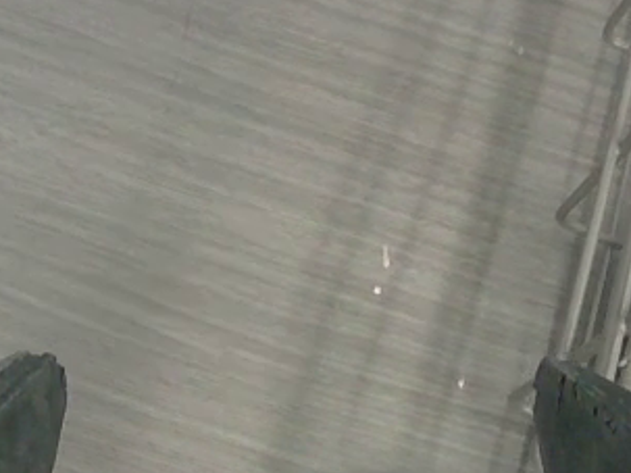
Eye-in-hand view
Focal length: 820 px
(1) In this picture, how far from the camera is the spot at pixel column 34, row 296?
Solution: I'd estimate 0.346 metres.
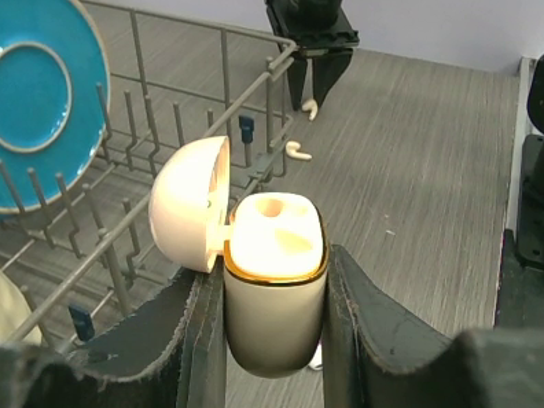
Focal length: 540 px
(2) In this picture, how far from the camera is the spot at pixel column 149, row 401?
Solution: I'd estimate 0.055 metres.
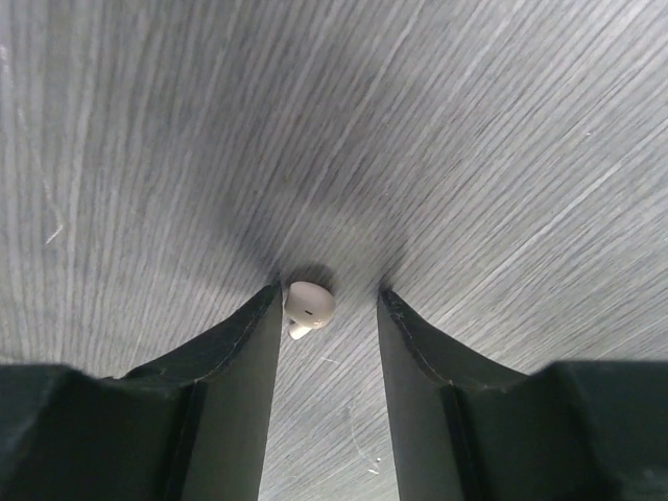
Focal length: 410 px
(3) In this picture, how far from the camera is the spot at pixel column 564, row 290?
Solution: I'd estimate 0.143 metres.
